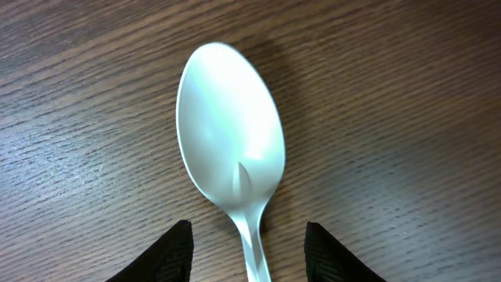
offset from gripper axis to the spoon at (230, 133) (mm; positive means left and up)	(7, 33)
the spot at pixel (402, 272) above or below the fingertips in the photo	below
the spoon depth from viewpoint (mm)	96
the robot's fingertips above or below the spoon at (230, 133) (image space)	below
